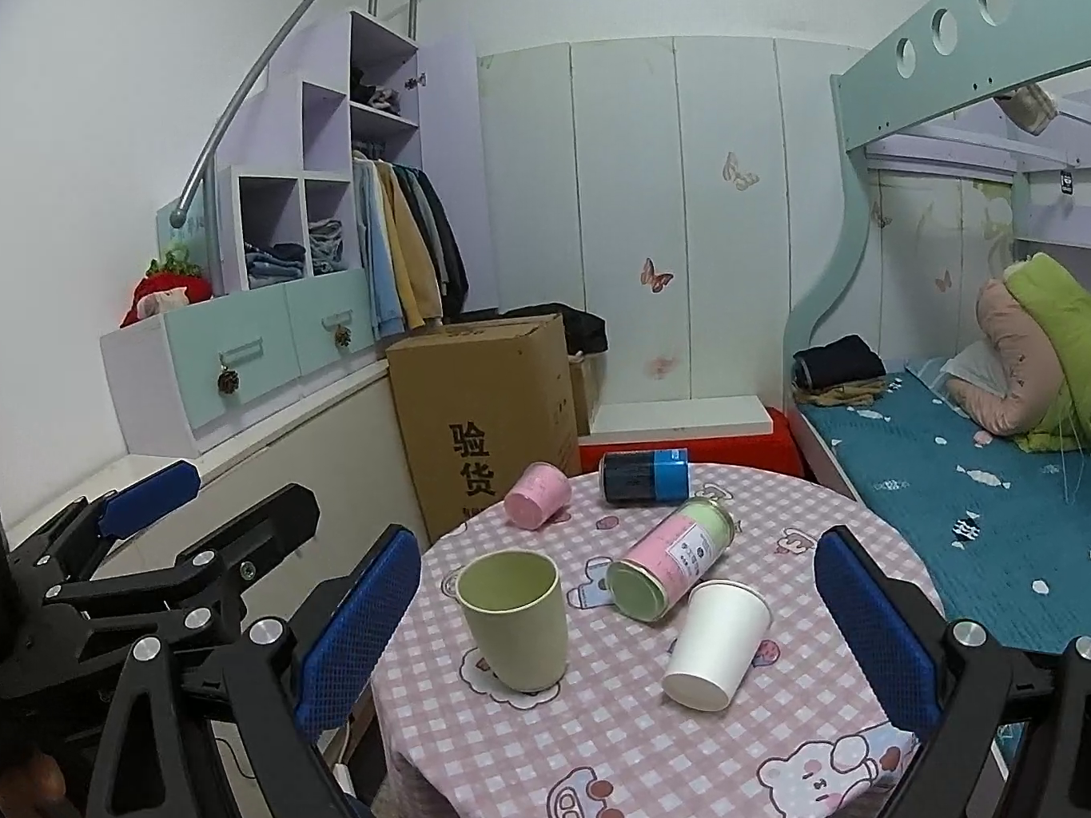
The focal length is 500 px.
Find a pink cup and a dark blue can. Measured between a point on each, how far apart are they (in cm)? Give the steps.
Pink cup: at (537, 494), depth ≈ 58.1 cm
Dark blue can: at (645, 476), depth ≈ 60.2 cm
Difference across the image ≈ 13.2 cm
Depth difference = 60.2 − 58.1 = 2.1 cm
Straight-line distance = √(difference across the image² + depth difference²) = √(13.2² + 2.1²) = 13.4 cm
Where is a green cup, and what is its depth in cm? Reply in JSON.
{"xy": [515, 620], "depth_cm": 30.7}
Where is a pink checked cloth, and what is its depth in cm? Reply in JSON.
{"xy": [631, 744], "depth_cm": 28.9}
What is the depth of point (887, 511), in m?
0.97
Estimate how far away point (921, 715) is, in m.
0.06
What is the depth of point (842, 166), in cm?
161.1
